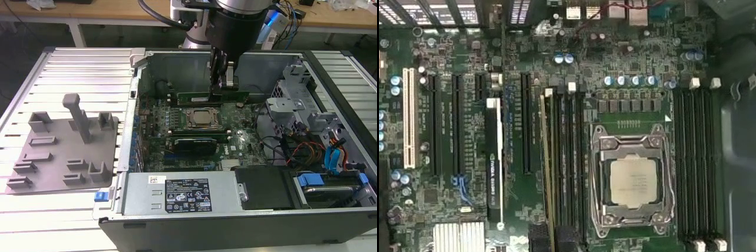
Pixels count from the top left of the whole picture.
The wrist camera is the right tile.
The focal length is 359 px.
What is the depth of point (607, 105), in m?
0.33
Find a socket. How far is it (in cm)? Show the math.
Pixel: (631, 185)
Opposite edges: (629, 136), (633, 226)
Size in the image = sqrt((633 - 629)^2 + (226 - 136)^2) = 90 px
Physical size: about 8.2 cm
Depth = focal length * physical size / size in the image = 359 * 8.2 / 90 = 32.7 cm
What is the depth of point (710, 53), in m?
0.34
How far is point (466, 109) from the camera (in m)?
0.32
